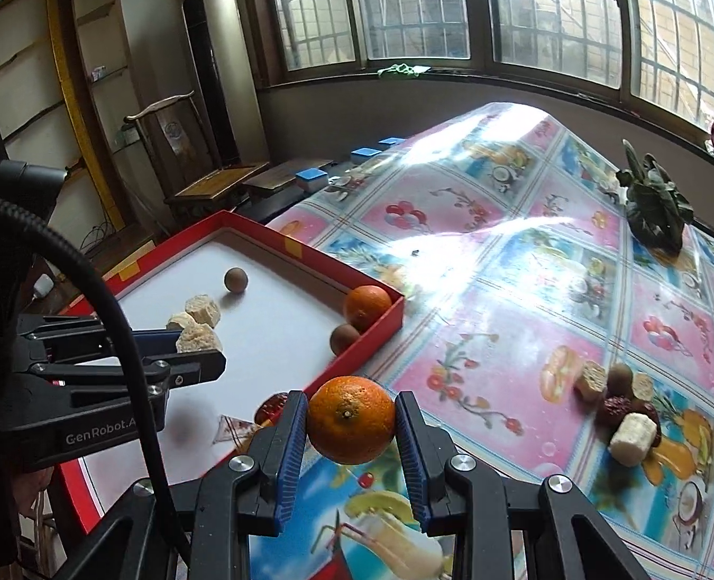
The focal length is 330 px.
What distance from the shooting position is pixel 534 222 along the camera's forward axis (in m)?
0.346

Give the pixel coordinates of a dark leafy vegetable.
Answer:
[655, 206]

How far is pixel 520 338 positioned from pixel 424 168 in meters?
0.255

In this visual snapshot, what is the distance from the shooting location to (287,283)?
0.940 feet

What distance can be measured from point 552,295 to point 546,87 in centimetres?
116.7

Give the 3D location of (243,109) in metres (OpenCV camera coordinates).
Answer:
(-0.641, -1.069, 1.608)

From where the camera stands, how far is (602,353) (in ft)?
0.652

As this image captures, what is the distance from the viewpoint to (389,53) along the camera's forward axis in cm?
138.3

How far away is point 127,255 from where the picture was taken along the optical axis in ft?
4.546

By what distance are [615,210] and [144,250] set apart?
1804 millimetres

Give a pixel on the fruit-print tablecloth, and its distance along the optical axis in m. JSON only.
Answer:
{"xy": [528, 282], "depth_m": 0.268}

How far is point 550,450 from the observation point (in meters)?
0.154

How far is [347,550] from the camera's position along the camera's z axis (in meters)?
0.127

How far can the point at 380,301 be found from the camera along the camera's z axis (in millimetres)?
220

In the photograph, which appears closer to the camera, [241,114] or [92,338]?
[92,338]

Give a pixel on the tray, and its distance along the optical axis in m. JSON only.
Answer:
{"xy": [374, 336], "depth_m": 0.214}

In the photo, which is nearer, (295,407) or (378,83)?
(295,407)

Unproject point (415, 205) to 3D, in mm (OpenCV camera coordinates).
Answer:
(67, -97, 361)

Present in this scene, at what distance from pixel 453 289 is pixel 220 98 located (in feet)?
5.934
